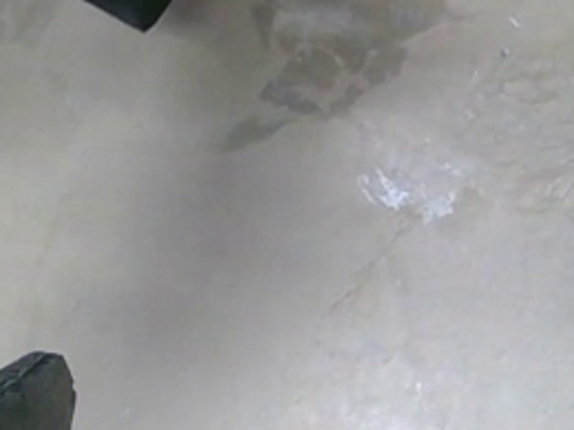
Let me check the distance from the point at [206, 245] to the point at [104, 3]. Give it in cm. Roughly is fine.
Approximately 11 centimeters.

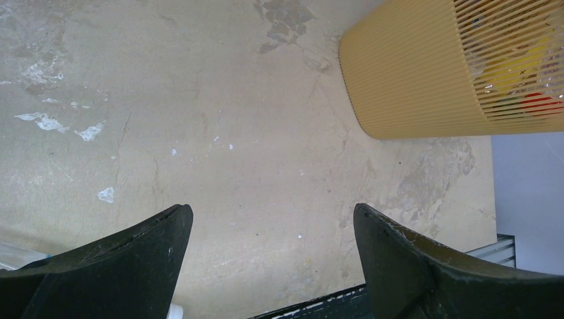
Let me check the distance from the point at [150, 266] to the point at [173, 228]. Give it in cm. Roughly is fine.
Approximately 2 centimeters.

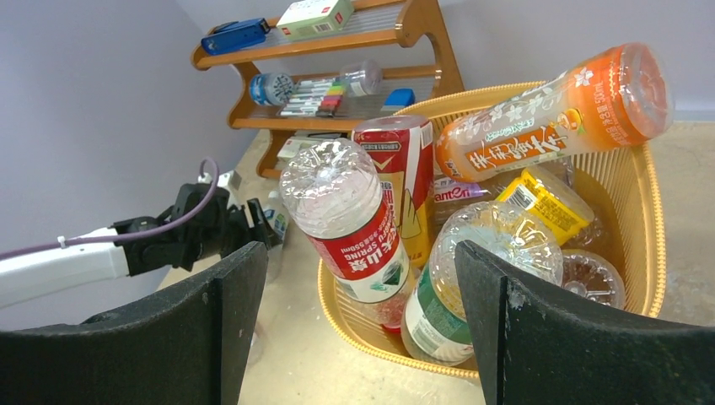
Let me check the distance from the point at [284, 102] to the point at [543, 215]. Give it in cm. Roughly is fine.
Approximately 59 centimeters.

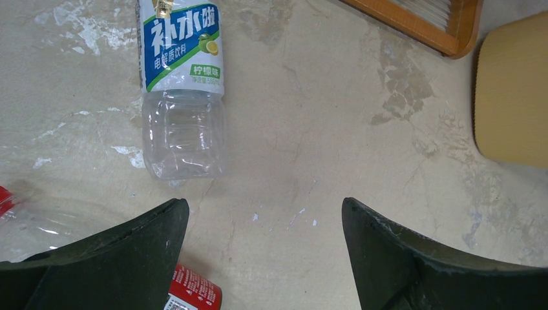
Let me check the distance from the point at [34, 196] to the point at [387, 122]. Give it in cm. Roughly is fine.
Approximately 37 centimeters.

